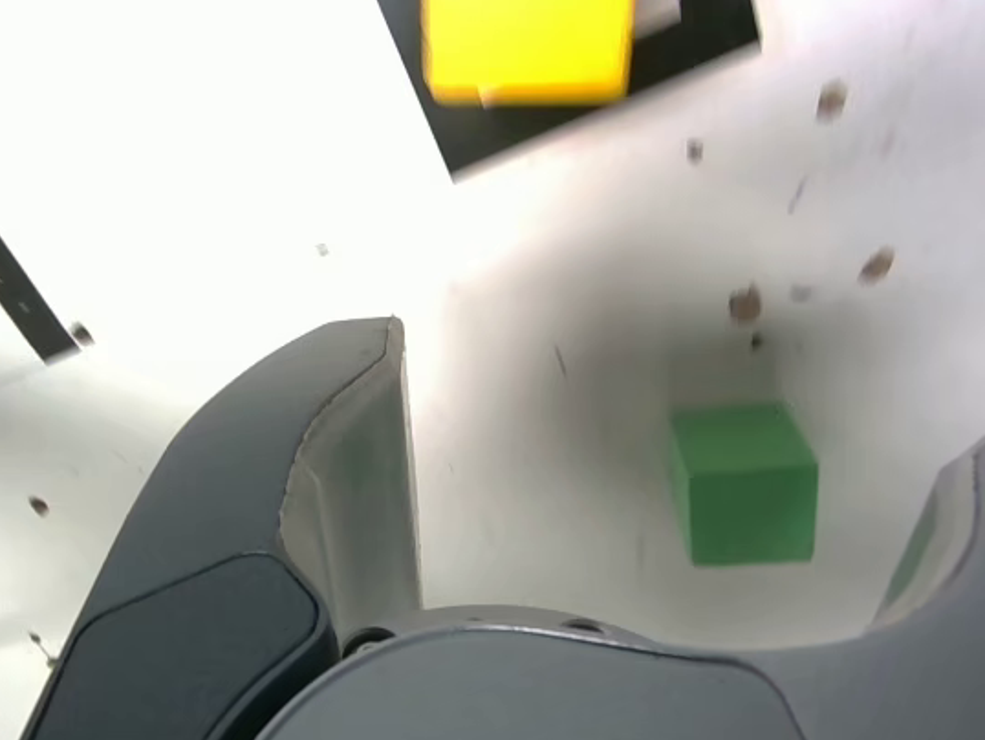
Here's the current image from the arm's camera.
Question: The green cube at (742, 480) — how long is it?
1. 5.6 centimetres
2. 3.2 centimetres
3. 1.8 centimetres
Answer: 1

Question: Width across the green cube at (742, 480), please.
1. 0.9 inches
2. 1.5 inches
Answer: 2

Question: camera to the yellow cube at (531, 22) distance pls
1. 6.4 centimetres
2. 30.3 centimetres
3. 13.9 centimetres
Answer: 3

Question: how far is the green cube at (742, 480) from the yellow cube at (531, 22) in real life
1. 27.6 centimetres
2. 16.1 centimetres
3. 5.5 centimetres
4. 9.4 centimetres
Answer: 2

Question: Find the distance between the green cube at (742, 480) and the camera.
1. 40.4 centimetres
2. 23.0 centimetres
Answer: 2

